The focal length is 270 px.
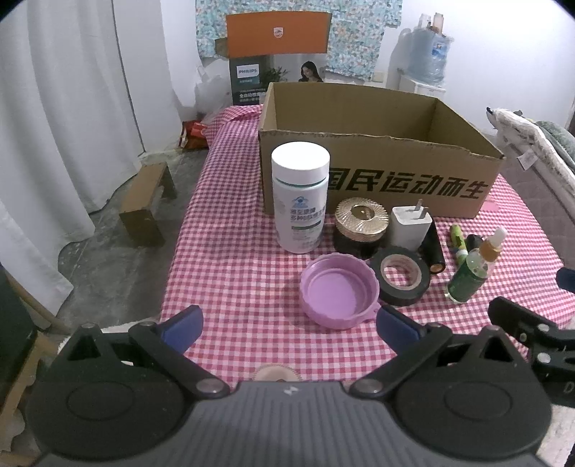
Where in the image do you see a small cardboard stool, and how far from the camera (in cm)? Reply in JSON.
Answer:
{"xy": [145, 204], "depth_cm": 79.4}

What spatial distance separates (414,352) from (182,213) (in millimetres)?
1066

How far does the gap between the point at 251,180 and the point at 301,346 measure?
0.24 meters

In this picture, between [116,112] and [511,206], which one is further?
[116,112]

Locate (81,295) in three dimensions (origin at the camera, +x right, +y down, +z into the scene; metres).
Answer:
(-0.752, 0.191, 0.741)

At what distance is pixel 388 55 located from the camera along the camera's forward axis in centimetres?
143.0

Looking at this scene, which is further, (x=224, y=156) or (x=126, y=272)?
(x=126, y=272)

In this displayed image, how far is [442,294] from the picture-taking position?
0.24 m

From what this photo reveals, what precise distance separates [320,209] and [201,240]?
0.14m

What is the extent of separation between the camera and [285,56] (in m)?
0.97

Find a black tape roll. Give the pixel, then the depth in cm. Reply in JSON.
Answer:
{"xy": [401, 276], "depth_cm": 24.8}

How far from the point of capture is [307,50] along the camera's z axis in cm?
95.5

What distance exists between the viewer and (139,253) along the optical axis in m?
0.88

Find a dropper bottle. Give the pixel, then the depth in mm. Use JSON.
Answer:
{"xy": [471, 271], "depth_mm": 201}

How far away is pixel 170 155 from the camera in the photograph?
4.413ft

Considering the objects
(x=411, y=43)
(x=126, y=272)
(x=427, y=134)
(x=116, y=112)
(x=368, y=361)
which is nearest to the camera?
(x=368, y=361)

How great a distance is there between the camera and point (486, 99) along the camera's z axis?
1.49 m

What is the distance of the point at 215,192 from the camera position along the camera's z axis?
346mm

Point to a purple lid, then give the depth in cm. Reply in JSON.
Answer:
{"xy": [340, 289], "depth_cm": 23.4}

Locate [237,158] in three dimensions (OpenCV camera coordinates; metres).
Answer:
(-0.082, -0.134, 0.406)

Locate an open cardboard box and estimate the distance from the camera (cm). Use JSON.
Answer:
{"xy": [377, 183], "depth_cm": 28.5}

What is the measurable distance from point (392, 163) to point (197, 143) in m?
1.29

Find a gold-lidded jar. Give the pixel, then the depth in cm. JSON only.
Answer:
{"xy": [361, 224], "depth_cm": 25.1}
